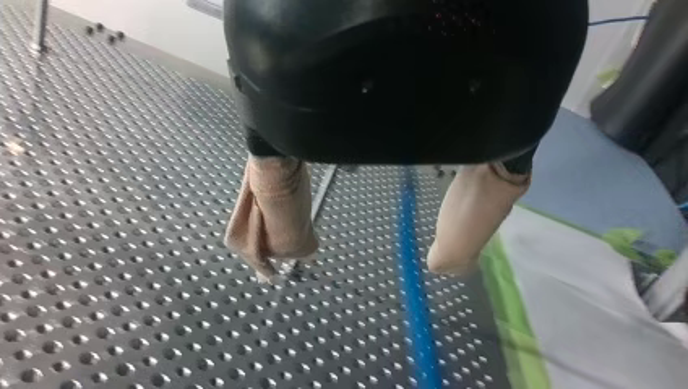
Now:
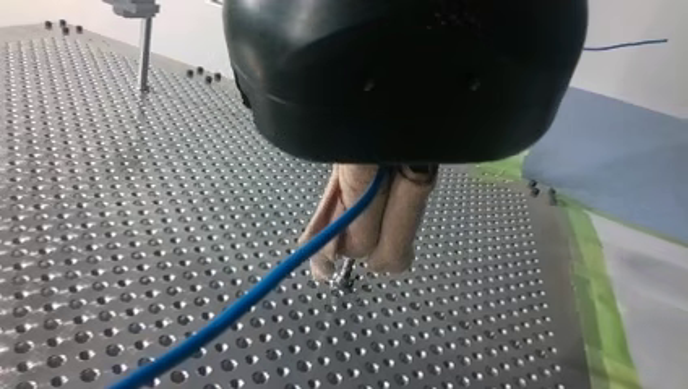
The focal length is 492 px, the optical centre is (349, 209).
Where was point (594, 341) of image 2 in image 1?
[502, 314]
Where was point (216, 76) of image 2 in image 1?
[119, 36]
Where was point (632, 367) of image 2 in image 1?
[532, 336]
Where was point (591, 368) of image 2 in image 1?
[503, 340]
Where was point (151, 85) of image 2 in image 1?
[49, 44]
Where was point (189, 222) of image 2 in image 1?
[127, 213]
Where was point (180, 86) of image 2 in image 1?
[82, 47]
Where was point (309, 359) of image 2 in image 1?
[273, 352]
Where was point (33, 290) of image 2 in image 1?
out of view
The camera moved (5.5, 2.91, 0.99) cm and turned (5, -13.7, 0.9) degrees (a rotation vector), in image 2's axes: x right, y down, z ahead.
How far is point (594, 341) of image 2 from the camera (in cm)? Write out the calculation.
In image 1: (502, 314)
Lens distortion: small
Without the rotation = (502, 314) rotated by (-5, 13.7, -0.9) degrees = (653, 371)
Shift in x = 653 - 594 = 59 px
Pixels from centre = 653 - 349 = 304 px
Depth = (focal length · move right - pixels from centre · move ahead) / shift = (492 · 5.5 - 304 · 0.99) / 59 = (2706 - 300.96) / 59 = 2405.04 / 59 = 40.8 cm
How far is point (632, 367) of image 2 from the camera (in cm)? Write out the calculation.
In image 1: (532, 336)
Lens distortion: small
Without the rotation = (532, 336) rotated by (-5, 13.7, -0.9) degrees = (693, 399)
Shift in x = 693 - 632 = 61 px
Pixels from centre = 693 - 349 = 344 px
Depth = (focal length · move right - pixels from centre · move ahead) / shift = (492 · 5.5 - 344 · 0.99) / 61 = (2706 - 340.56) / 61 = 2365.44 / 61 = 38.8 cm
